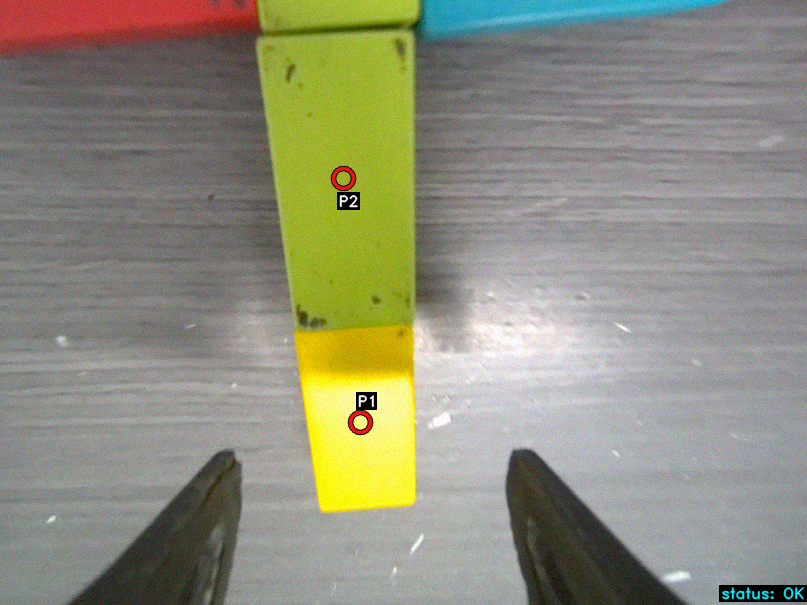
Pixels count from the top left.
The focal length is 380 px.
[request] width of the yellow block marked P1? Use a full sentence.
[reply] The true width of the yellow block marked P1 is 2.9 cm.
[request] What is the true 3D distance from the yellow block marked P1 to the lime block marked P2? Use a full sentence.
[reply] The vector from the yellow block marked P1 to the lime block marked P2 has a length of 6.1 cm.
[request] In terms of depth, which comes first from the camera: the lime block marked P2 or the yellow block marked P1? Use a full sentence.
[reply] Depth-wise, of the lime block marked P2 and the yellow block marked P1, the nearer is the lime block.
